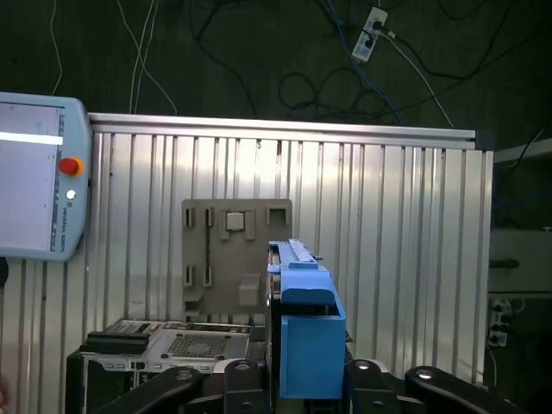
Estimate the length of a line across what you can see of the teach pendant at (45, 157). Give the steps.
Real span ≈ 29.6 cm
Edge pixels: (45, 96), (45, 260)
Span in pixels = 260 - 96 = 164 px
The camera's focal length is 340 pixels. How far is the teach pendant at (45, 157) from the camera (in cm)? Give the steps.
Distance from the camera = focal length · real span / span in pixels = 340 · 29.6 / 164 = 61.4 cm
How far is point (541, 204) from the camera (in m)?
1.525
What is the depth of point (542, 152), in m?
1.264
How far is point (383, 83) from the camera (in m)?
1.506
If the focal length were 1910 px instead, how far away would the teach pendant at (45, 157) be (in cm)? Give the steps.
Distance from the camera = focal length · real span / span in pixels = 1910 · 29.6 / 164 = 344.7 cm
